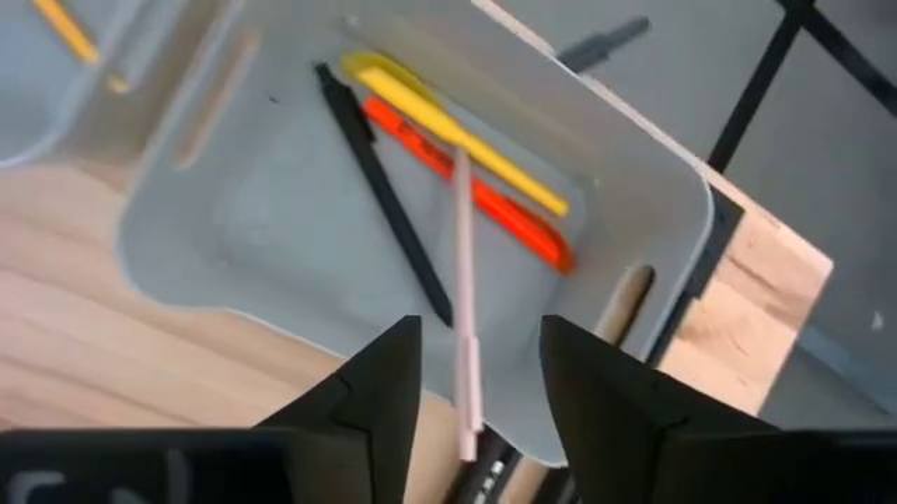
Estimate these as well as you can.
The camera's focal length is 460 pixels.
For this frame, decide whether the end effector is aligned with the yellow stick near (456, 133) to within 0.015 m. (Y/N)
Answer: N
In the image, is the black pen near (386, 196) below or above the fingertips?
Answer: above
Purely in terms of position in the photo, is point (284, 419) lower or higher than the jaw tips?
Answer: lower
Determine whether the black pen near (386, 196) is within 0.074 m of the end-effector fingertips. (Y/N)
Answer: N
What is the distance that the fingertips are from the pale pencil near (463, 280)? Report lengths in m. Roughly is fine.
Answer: 0.12
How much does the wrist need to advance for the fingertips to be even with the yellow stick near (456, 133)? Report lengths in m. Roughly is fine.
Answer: 0.14
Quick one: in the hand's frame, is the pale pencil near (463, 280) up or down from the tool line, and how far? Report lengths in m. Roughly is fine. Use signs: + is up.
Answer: -0.04
